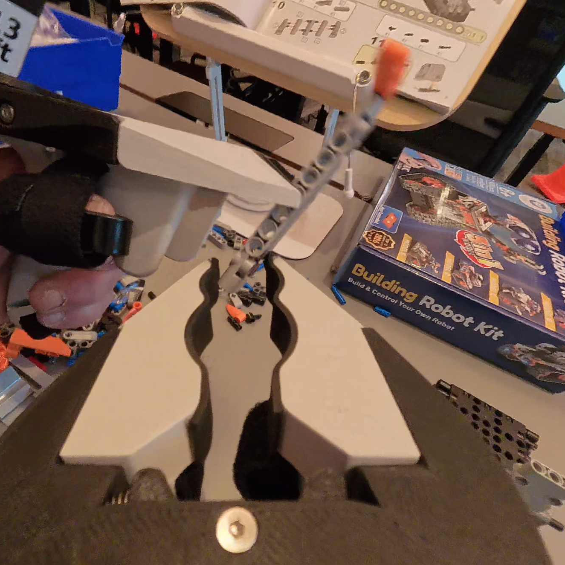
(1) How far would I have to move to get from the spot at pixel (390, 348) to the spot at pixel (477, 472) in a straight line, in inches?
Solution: I'd say 1.3 inches.
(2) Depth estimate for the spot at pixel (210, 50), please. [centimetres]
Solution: That's 33.9 centimetres.
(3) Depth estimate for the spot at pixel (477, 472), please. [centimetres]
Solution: Estimated at 6.5 centimetres.
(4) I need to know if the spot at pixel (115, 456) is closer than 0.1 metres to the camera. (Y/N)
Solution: Y
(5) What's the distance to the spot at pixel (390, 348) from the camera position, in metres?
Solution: The depth is 0.091 metres.
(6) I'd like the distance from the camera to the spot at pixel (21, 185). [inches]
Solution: 4.4 inches or so.
